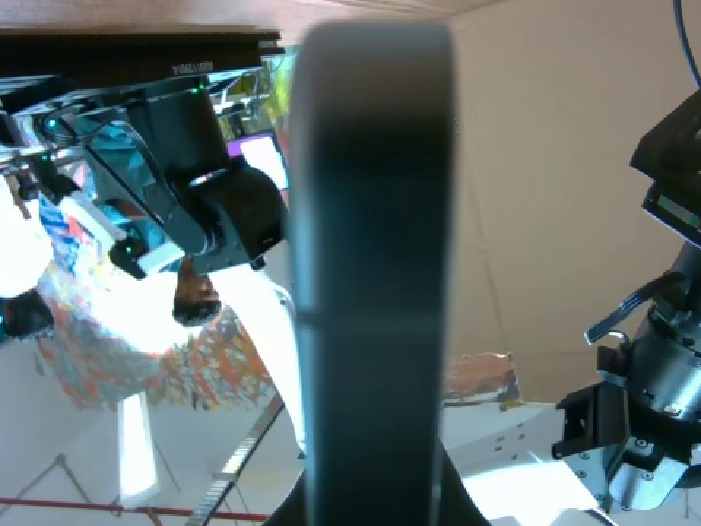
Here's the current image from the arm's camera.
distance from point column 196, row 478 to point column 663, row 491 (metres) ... 3.847
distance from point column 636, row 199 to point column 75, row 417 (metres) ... 3.992
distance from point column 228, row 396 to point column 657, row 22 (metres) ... 3.044
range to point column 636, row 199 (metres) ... 0.764
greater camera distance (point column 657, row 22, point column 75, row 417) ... point column 75, row 417
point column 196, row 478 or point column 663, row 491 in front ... point column 663, row 491
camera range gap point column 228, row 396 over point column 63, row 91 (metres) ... 2.882
